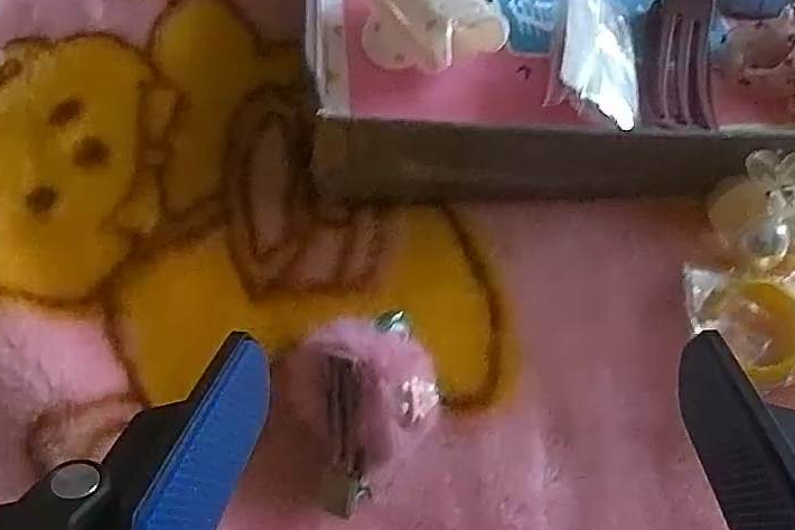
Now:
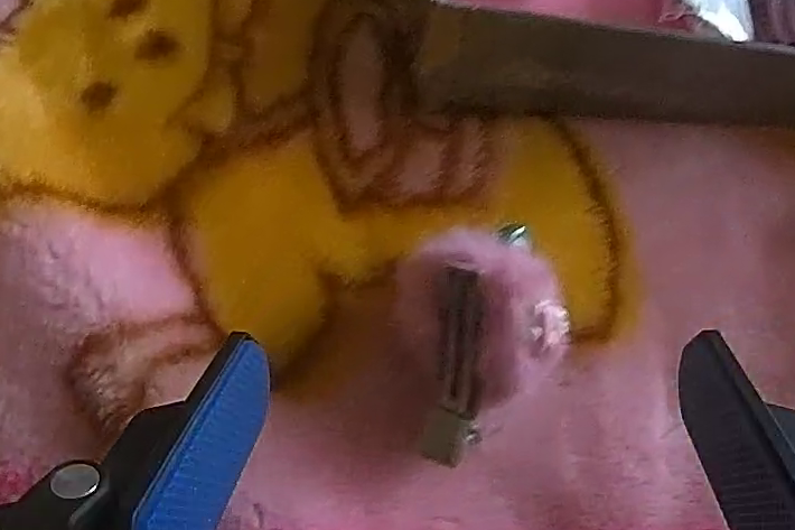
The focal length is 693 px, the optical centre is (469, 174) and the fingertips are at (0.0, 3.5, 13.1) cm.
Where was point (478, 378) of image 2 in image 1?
[360, 445]
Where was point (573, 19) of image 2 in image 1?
[449, 121]
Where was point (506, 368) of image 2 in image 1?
[381, 437]
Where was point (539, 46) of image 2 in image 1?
[418, 148]
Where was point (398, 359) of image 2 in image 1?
[296, 429]
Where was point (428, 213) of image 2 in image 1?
[324, 300]
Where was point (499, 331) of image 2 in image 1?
[373, 407]
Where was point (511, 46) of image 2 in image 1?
[393, 149]
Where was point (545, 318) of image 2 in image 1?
[412, 395]
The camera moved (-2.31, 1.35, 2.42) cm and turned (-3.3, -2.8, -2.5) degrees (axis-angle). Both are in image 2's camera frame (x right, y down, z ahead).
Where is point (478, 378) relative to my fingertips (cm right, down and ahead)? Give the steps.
In image 1: (360, 445)
Lens distortion: too large to triangulate
Depth by eye: about 13.7 cm
Right of the camera = (x - centre x) * depth / focal length = (478 - 469) * 13.7 / 693 = 0.2 cm
Down from the camera = (y - centre y) * depth / focal length = (378 - 174) * 13.7 / 693 = 4.0 cm
From the fingertips = (right, down, depth) - fingertips = (0.2, 4.0, 13.7) - (0.0, 3.5, 13.1) = (0.2, 0.5, 0.6) cm
Between the fingers? yes
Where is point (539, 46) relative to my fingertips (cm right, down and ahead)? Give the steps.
In image 1: (418, 148)
Lens distortion: small
Without the rotation = (418, 148) rotated by (3.3, 2.8, 2.5) degrees = (454, 107)
Parallax in x = 454 - 539 = -85 px
Pixels from centre = 454 - 469 = -15 px
Depth = (focal length * move right - pixels from centre * move ahead) / parallax = (693 * (-2.31) - (-15) * 2.42) / (-85) = (-1600.83 - (-36.3)) / (-85) = -1564.53 / (-85) = 18.4 cm
Right of the camera = (x - centre x) * depth / focal length = (539 - 469) * 18.4 / 693 = 1.9 cm
Down from the camera = (y - centre y) * depth / focal length = (46 - 174) * 18.4 / 693 = -3.4 cm
From the fingertips = (right, down, depth) - fingertips = (1.9, -3.4, 18.4) - (0.0, 3.5, 13.1) = (1.9, -6.9, 5.3) cm
Between the fingers? no
